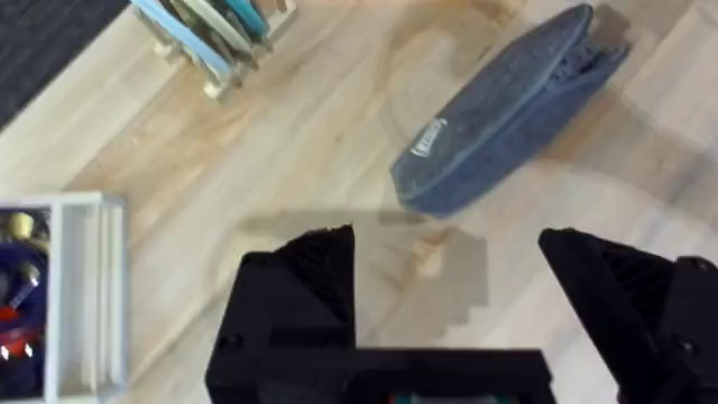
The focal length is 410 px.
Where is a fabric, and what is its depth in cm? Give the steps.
Location: (534, 85)
Endpoints: (405, 206), (587, 40)
Span in the image = sqrt((587 - 405)^2 + (206 - 40)^2) = 246 px
True span: about 20.6 cm
Depth = focal length * true span / span in the image = 410 * 20.6 / 246 = 34.3 cm
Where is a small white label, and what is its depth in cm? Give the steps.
Location: (422, 147)
Endpoints: (418, 155), (439, 119)
Span in the image = sqrt((439 - 418)^2 + (155 - 119)^2) = 42 px
True span: about 3.9 cm
Depth = focal length * true span / span in the image = 410 * 3.9 / 42 = 38.1 cm
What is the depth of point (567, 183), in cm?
40.8
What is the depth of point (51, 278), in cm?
34.6
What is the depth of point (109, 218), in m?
0.380
